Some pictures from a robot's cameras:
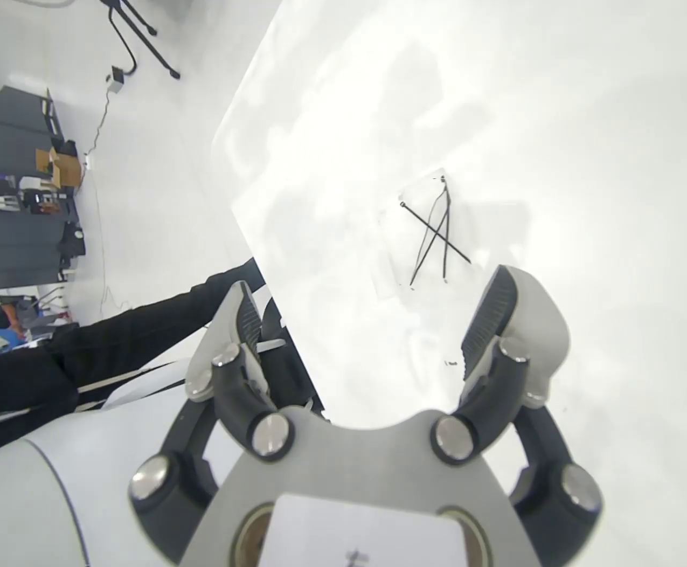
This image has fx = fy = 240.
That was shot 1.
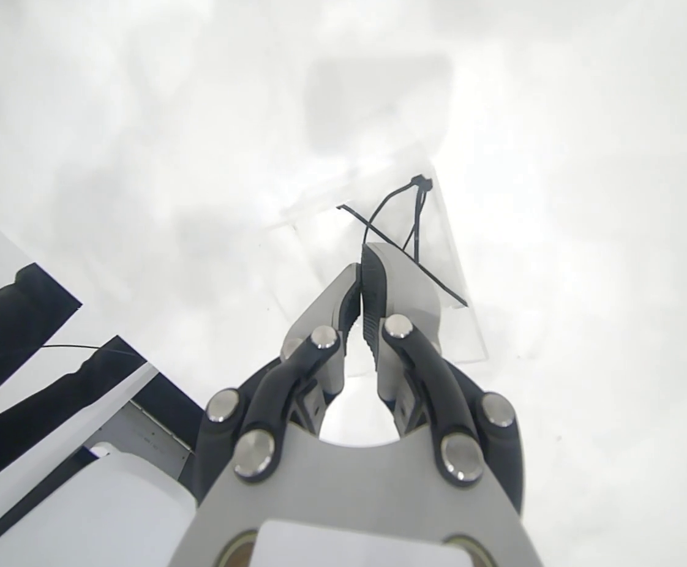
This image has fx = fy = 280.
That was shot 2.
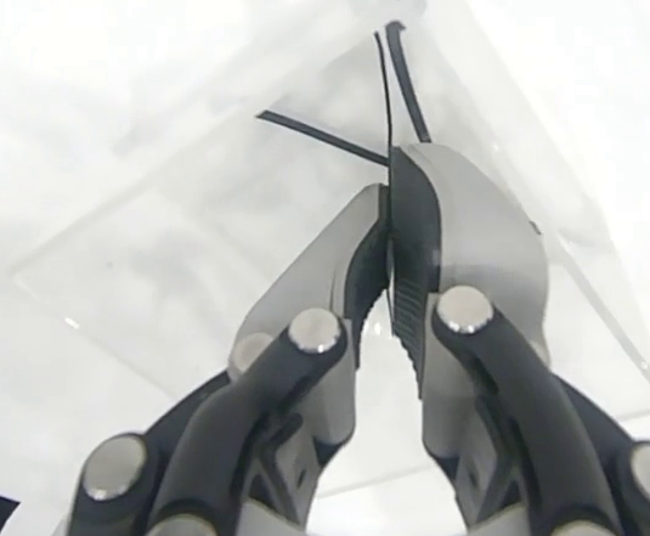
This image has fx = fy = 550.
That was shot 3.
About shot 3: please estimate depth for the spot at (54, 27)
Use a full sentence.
The spot at (54, 27) has a depth from the camera of 11.6 centimeters.
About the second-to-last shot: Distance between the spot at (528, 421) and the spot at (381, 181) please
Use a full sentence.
The segment joining the spot at (528, 421) and the spot at (381, 181) has a length of 18.5 centimeters.
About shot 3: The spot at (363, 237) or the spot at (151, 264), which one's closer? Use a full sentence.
Comparing the spot at (151, 264) and the spot at (363, 237), the smaller distance from the camera belongs to the spot at (363, 237).
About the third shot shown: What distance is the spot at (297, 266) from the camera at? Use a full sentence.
The spot at (297, 266) lies at roughly 10.4 centimeters from the camera.
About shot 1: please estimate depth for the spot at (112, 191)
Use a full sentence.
Seen from the camera, the spot at (112, 191) lies at a depth of 279.2 centimeters.
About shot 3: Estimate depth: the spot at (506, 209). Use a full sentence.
Measured from the camera, the spot at (506, 209) is 9.7 centimeters away.
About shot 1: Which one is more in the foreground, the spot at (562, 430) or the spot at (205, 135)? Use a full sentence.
Between the spot at (205, 135) and the spot at (562, 430), the nearer to the camera turns out to be the spot at (562, 430).
